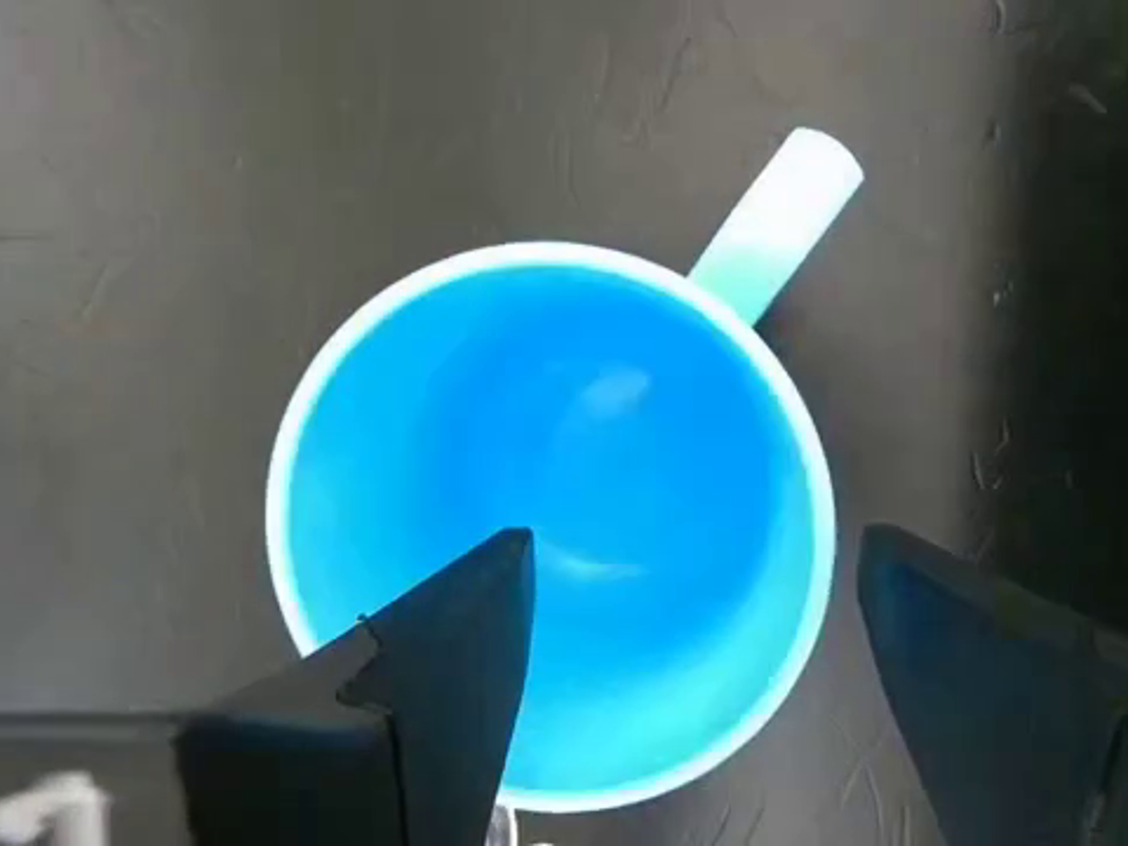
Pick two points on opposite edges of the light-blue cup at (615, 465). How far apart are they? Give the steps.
Physical size ~ 8.2 cm
Opposite edges: (278, 441), (829, 481)
Apparent size = sqrt((829 - 278)**2 + (481 - 441)**2) = 552 px
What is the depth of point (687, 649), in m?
0.158
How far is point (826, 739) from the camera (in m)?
0.206
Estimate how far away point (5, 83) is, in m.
0.213
